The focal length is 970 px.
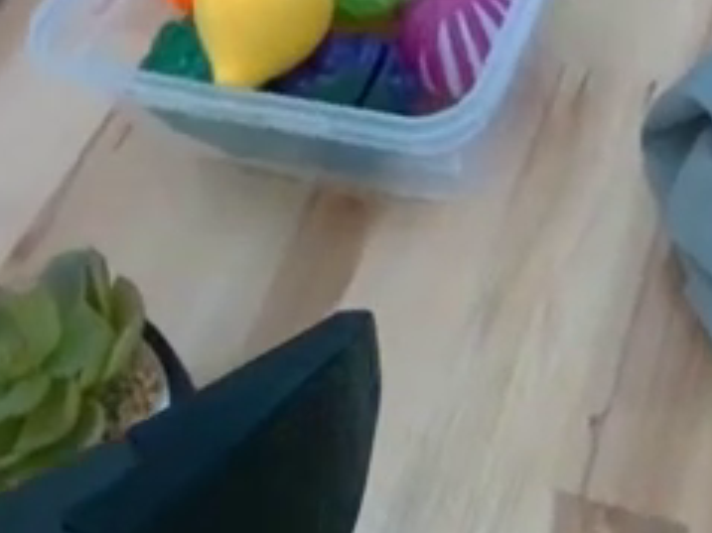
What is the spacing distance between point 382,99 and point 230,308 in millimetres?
91

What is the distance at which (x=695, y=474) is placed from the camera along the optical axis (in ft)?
0.916

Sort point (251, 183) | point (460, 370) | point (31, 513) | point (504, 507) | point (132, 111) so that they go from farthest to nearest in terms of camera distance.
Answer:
point (132, 111), point (251, 183), point (460, 370), point (504, 507), point (31, 513)

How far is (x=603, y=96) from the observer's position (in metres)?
0.358

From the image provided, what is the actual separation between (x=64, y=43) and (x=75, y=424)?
0.148m

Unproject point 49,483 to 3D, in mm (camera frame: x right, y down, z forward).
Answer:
(-21, 15, 74)

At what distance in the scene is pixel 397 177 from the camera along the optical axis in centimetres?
34.7

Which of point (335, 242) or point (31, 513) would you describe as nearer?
point (31, 513)

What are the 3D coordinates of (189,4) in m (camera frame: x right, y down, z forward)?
(-0.058, -0.093, 0.354)

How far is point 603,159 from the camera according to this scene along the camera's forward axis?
0.344 metres

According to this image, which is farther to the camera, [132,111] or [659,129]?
[132,111]

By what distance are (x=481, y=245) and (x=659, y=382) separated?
80mm

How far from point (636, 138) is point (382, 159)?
0.310 ft

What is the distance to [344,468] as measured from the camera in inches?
3.87

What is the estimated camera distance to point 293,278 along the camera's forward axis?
1.161ft

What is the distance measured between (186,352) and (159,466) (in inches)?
10.97

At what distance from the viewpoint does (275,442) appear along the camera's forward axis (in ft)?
0.271

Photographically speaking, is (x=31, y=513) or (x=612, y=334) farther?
(x=612, y=334)

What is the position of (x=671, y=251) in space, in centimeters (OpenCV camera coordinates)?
(10.7, -0.4, 31.8)

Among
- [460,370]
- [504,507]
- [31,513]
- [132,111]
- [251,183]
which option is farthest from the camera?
[132,111]

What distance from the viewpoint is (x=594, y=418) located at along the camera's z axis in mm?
297

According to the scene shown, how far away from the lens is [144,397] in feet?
0.893

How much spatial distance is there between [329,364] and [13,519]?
3.2 centimetres
